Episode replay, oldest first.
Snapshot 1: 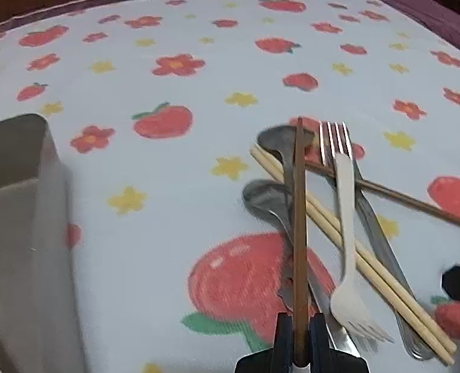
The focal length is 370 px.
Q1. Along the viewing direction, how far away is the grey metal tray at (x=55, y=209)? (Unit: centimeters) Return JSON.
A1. {"result_cm": 19.4}

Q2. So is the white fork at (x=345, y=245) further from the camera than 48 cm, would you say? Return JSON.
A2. {"result": false}

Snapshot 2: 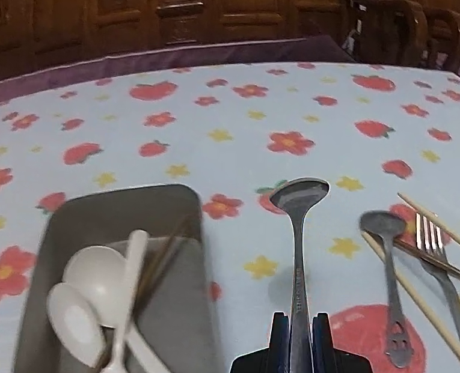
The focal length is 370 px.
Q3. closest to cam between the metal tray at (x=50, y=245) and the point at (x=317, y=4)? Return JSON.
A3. {"result": "metal tray at (x=50, y=245)"}

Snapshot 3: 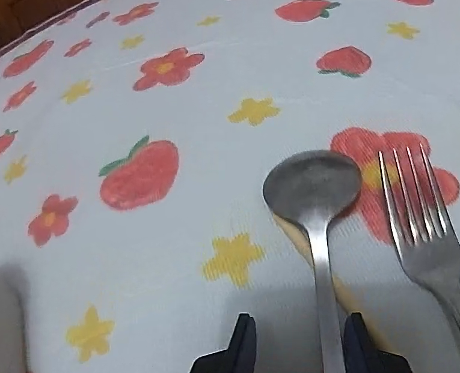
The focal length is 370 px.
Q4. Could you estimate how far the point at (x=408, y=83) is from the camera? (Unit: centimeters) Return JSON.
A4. {"result_cm": 19.7}

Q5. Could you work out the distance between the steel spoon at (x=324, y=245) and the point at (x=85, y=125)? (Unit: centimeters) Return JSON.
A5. {"result_cm": 19.4}

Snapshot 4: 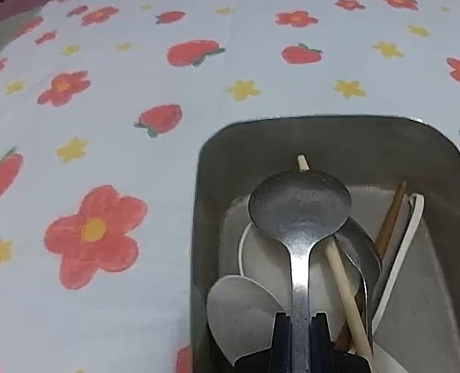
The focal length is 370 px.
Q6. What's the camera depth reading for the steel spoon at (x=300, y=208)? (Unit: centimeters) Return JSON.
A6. {"result_cm": 15.1}

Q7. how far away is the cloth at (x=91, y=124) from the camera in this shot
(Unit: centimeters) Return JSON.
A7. {"result_cm": 28.0}

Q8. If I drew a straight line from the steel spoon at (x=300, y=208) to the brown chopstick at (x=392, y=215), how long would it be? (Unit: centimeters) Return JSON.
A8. {"result_cm": 6.9}

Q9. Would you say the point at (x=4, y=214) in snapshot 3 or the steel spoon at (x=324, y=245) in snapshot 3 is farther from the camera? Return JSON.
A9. {"result": "point at (x=4, y=214) in snapshot 3"}

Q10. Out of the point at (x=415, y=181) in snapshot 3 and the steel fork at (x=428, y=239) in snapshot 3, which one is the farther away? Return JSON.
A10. {"result": "point at (x=415, y=181) in snapshot 3"}

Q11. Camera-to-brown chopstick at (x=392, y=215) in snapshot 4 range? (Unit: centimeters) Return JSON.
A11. {"result_cm": 18.6}

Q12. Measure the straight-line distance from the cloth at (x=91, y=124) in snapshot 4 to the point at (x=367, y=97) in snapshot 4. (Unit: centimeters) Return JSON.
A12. {"result_cm": 21.5}

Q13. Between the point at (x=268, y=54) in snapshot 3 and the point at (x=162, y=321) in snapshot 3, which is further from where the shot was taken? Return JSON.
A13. {"result": "point at (x=268, y=54) in snapshot 3"}

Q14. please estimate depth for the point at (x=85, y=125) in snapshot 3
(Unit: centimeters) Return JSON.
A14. {"result_cm": 25.2}

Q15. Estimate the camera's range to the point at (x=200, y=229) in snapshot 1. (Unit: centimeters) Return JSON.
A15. {"result_cm": 21.9}

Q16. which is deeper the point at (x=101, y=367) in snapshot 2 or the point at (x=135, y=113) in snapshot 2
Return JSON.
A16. {"result": "point at (x=135, y=113) in snapshot 2"}

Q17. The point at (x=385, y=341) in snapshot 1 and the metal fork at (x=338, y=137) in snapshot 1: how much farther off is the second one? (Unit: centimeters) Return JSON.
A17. {"result_cm": 11.4}

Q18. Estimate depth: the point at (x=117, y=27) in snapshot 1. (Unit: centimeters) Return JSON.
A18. {"result_cm": 47.8}

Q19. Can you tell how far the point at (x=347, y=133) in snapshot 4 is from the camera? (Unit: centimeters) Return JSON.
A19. {"result_cm": 17.6}

